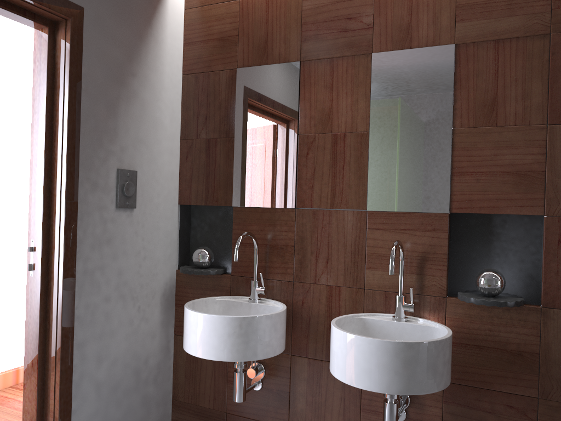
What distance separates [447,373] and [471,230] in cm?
59

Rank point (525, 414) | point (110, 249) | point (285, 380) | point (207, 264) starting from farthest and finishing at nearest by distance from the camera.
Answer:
point (207, 264) > point (285, 380) > point (110, 249) > point (525, 414)

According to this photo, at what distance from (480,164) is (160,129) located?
4.53 feet

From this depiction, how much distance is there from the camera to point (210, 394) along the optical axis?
228 cm

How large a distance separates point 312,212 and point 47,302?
1.09 metres

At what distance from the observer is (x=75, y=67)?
1801mm

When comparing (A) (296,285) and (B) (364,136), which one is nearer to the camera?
(B) (364,136)

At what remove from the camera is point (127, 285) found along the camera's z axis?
2.08 metres

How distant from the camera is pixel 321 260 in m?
2.05

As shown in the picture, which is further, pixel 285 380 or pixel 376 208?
pixel 285 380

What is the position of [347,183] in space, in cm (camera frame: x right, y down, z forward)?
(28, -11, 200)

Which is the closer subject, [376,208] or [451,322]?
[451,322]

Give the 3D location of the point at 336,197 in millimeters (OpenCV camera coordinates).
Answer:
(232, -56, 2023)

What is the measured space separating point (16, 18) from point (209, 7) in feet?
2.93

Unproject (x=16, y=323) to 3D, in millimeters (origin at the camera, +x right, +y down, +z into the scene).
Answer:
(-1819, 780, 3350)

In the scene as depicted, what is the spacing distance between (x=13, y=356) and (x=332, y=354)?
8.70ft

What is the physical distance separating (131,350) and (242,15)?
62.2 inches

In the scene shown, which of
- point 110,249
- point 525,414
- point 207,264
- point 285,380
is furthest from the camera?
point 207,264

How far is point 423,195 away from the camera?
1.87 m

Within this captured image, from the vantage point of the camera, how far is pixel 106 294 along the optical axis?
1.97 m

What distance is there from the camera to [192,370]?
2.33m

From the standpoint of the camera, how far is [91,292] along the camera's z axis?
1.90 m

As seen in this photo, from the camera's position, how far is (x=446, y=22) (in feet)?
6.05
